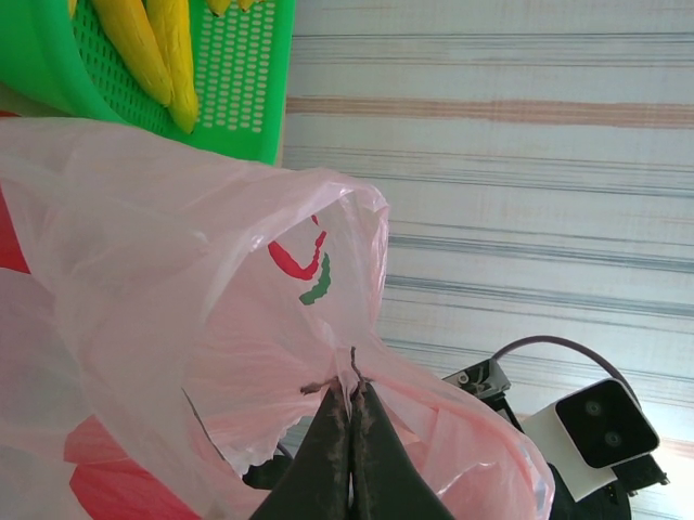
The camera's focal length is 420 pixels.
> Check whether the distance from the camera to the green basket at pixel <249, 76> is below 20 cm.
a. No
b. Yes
a
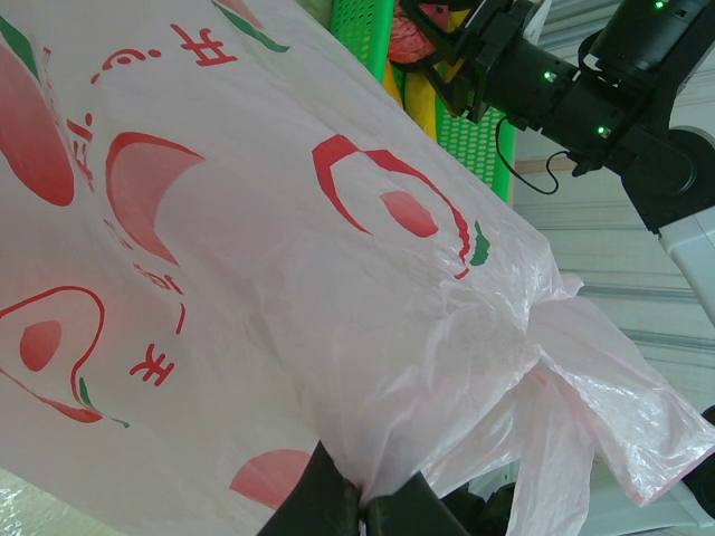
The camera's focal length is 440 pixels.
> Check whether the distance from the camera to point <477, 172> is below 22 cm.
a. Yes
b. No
b
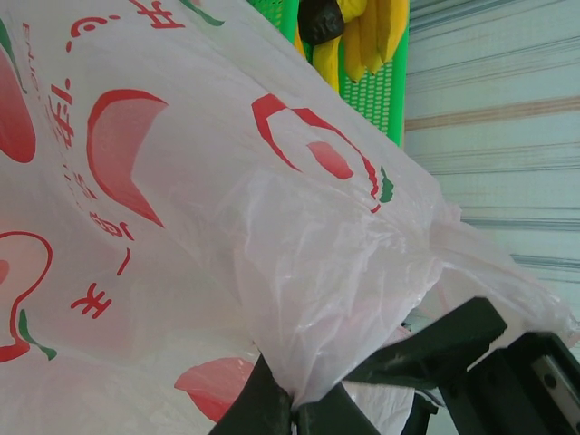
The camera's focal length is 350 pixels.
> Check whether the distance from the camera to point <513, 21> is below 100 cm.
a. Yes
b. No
a
